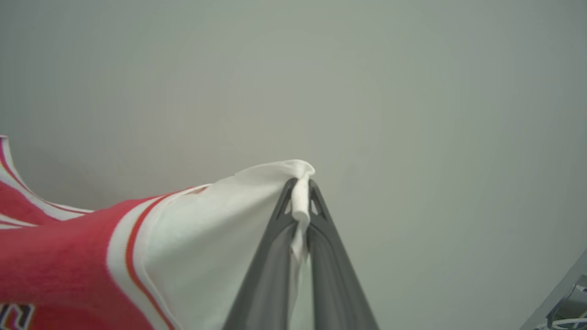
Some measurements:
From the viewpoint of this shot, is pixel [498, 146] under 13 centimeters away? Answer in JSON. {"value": false}
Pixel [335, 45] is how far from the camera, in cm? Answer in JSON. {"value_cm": 27.6}
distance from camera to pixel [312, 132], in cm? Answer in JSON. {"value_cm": 30.5}
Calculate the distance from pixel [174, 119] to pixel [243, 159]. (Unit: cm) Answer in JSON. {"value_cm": 10.0}
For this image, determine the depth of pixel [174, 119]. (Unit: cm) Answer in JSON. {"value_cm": 28.5}
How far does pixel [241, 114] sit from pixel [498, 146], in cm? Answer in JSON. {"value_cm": 34.7}
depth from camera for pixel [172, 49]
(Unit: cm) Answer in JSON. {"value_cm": 26.2}
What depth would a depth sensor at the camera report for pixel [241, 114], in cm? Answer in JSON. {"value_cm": 29.1}
